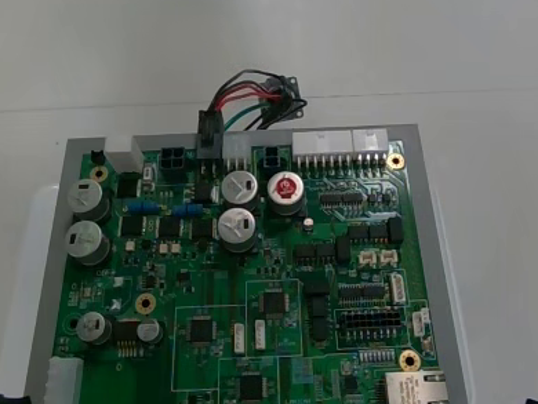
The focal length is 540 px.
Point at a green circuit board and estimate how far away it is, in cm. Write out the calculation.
Position in the image: (338, 310)
Opposite edges: (61, 300), (423, 285)
Span in the image = sqrt((423 - 61)^2 + (300 - 285)^2) = 362 px
True span: about 17.1 cm
Distance from the camera = focal length * true span / span in the image = 540 * 17.1 / 362 = 25.5 cm
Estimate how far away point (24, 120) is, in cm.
47.8
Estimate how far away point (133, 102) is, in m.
0.485
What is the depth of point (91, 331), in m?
0.239
